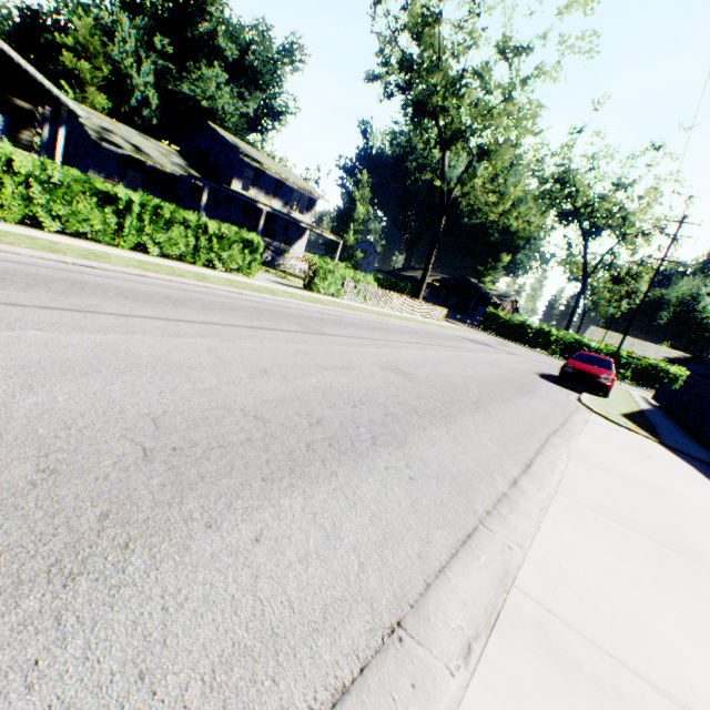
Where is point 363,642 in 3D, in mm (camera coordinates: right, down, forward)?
(38, 1325, 1634)

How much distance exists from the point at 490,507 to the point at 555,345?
43.5 m

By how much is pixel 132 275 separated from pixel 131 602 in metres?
8.35

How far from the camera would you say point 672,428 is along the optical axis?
12141mm

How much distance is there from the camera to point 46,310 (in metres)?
4.34

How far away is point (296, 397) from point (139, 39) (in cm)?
5292

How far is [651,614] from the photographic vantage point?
246cm

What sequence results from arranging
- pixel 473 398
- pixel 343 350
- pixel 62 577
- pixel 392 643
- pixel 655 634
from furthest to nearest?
pixel 343 350 > pixel 473 398 > pixel 655 634 > pixel 392 643 > pixel 62 577

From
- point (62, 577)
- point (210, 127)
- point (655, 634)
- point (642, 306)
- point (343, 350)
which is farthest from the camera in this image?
point (642, 306)

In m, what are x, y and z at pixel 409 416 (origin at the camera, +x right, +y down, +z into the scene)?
(0.75, 0.84, 4.84)

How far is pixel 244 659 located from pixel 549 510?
3.13 meters

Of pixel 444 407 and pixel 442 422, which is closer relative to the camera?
pixel 442 422

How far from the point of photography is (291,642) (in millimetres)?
1532

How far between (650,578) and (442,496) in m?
1.75

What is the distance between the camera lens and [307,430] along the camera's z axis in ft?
11.4

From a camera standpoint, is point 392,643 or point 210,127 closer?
point 392,643

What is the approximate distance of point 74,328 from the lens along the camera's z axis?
160 inches

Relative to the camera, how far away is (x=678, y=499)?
195 inches

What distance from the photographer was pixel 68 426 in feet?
7.92

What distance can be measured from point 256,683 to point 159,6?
2545 inches

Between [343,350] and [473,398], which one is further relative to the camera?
[343,350]

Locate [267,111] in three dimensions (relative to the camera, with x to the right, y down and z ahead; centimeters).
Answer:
(-1171, -3275, 4775)

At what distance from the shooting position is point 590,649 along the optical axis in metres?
1.99
